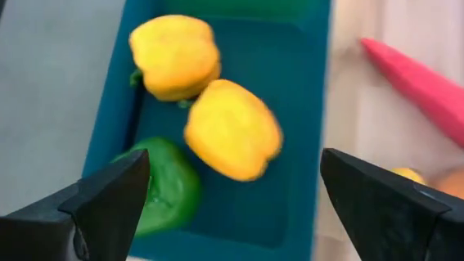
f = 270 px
<question>Does the blue tray located at <263, 7> sit on the left-hand side of the gripper in this picture?</question>
<answer>No</answer>
<question>The red toy located at <440, 97> left of the gripper?</question>
<answer>No</answer>
<question>wrist cam: the blue tray located at <263, 7> above or below the jaws' center line, how far
(Unit: cm)</question>
<answer>6.8 cm up</answer>
<question>What is the green pepper located at <174, 186>'s position relative to the fingertips, in the tool frame, in cm?</question>
<answer>3.7 cm to the left / 5.9 cm down / 6.9 cm forward</answer>
<question>What is the depth gap between the gripper fingertips and the red toy located at <440, 97>, along the approach direction only, in cm?</question>
<answer>12.4 cm</answer>
